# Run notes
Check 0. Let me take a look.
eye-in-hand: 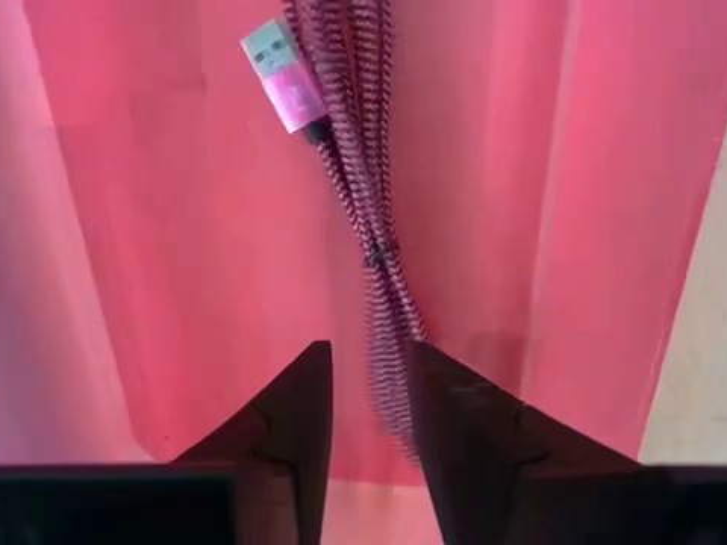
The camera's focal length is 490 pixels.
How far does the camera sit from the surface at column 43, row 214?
Roughly 169 mm from the viewpoint.

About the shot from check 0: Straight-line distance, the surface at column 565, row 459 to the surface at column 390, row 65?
It comes to 115 mm.

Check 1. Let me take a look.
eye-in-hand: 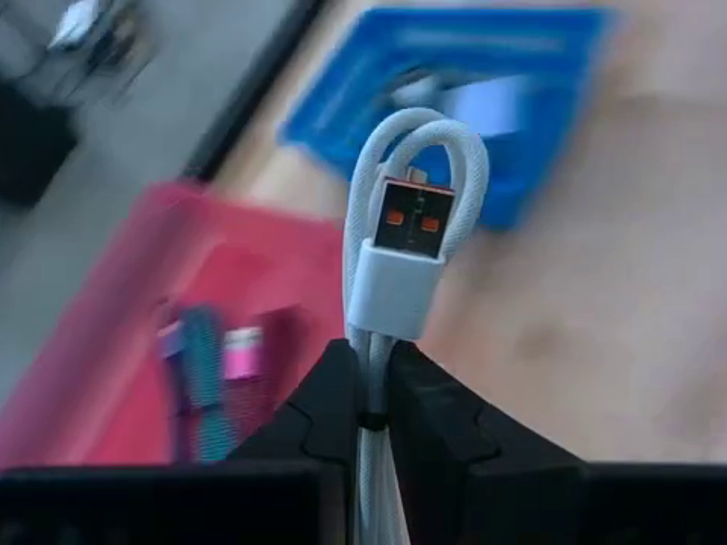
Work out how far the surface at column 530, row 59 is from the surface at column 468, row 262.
It comes to 127 mm.

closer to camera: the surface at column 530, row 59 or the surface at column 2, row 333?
The surface at column 530, row 59, I think.

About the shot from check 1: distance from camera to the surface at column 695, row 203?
Estimated at 268 mm.

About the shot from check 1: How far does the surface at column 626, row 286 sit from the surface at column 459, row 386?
About 216 mm.

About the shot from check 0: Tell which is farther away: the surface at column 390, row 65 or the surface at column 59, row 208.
Probably the surface at column 59, row 208.

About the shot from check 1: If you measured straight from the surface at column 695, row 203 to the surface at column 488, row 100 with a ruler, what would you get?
Roughly 124 mm.

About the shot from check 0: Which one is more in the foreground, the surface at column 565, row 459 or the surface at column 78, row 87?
Should be the surface at column 565, row 459.

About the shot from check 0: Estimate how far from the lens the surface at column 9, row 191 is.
I'd estimate 161 mm.

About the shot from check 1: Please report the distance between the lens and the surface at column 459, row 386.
81 mm from the camera.

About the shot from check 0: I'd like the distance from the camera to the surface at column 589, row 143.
Somewhere near 161 mm.

